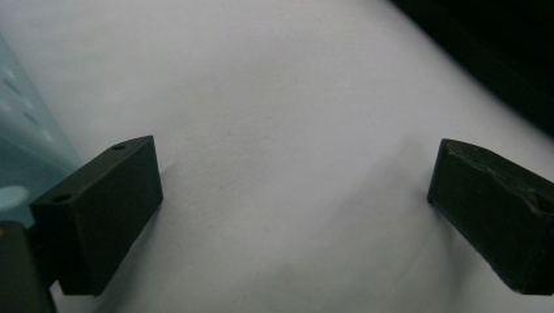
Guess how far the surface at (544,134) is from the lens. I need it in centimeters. 11.2 cm
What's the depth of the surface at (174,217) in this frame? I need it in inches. 3.8 in
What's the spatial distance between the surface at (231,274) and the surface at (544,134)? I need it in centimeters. 13.1 cm
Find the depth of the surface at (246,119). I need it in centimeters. 11.1 cm
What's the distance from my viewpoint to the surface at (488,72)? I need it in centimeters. 12.2 cm
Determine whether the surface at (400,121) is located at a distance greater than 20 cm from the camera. no
